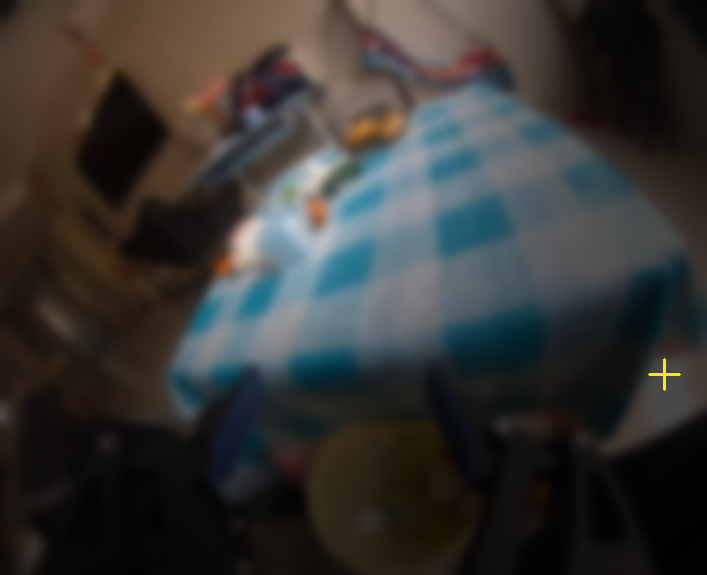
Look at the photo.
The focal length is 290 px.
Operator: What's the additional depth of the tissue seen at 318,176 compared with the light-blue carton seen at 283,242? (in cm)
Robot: 11.4cm.
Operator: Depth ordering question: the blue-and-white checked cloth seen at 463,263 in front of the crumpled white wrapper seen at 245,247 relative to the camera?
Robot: Yes.
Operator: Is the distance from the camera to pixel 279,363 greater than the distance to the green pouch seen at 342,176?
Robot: No.
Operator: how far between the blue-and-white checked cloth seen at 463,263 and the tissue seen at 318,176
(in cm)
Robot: 29.1cm.
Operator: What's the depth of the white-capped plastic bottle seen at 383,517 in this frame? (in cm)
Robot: 28.8cm.
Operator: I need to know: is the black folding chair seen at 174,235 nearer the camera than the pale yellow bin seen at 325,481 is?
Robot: No.
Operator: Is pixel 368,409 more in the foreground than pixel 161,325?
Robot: Yes.
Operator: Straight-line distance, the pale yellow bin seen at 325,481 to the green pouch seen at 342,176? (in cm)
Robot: 39.2cm.
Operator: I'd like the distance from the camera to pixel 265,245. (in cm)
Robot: 27.9cm.
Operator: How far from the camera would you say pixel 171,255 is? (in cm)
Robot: 110.1cm.
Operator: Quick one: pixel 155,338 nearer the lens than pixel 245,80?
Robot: No.
